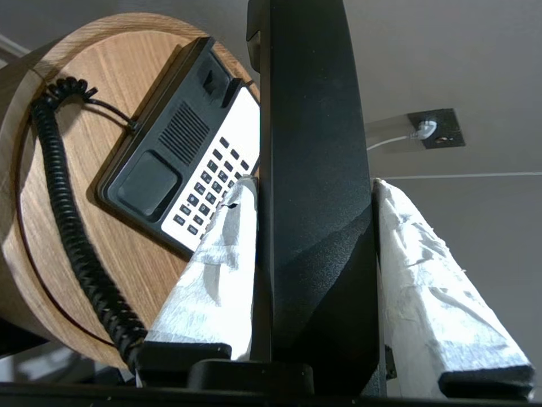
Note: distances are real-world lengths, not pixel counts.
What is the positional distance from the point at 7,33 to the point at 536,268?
1252 millimetres

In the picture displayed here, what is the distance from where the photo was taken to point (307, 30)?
5.32 inches

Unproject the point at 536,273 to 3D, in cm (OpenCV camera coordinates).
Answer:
(63.0, 16.7, 84.5)

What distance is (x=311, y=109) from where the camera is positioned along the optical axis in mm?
120

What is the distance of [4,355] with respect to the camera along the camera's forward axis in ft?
2.052

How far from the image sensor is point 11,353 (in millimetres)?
630

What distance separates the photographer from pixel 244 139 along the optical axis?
1.565ft

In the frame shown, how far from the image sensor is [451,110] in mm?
717

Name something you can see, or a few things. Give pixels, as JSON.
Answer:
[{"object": "phone handset", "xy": [313, 186]}]

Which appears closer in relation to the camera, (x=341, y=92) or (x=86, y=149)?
(x=341, y=92)

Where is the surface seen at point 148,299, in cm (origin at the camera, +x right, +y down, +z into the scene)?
(-13.7, 10.8, 41.0)

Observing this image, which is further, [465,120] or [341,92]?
[465,120]

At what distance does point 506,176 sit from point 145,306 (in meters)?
0.937

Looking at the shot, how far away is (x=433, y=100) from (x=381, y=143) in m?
0.202

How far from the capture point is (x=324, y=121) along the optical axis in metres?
0.119

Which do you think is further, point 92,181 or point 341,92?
point 92,181

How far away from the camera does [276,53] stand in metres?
0.129

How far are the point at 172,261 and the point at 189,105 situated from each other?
0.597 ft
